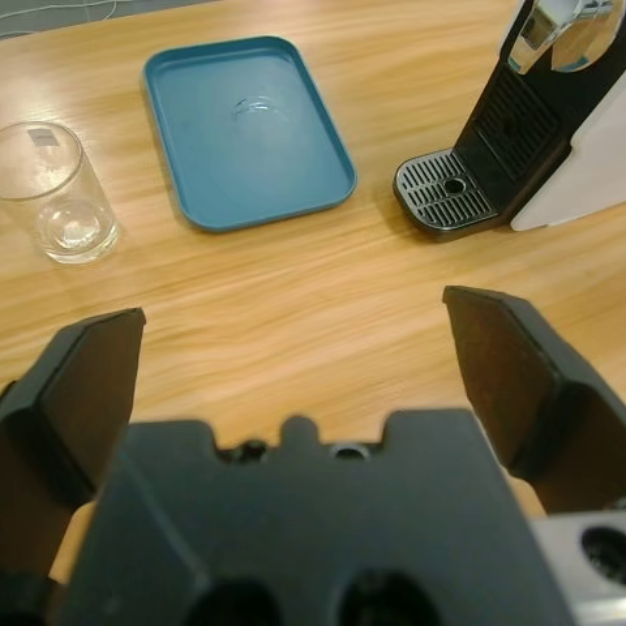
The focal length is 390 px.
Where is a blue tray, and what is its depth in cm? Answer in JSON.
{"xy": [257, 155], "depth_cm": 38.0}
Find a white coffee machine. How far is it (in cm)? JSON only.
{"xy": [582, 120], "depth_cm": 24.9}
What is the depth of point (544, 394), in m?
0.074
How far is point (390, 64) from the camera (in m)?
0.445
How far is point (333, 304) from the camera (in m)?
0.330
